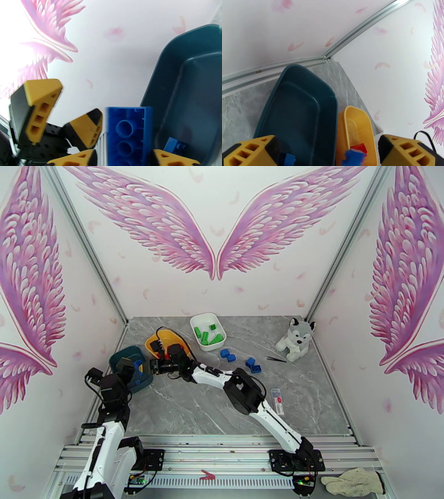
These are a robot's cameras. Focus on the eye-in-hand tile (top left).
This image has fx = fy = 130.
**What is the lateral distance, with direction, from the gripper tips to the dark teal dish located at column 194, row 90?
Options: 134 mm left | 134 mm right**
134 mm right

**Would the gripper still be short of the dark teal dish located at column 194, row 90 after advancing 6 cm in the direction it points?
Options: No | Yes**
Yes

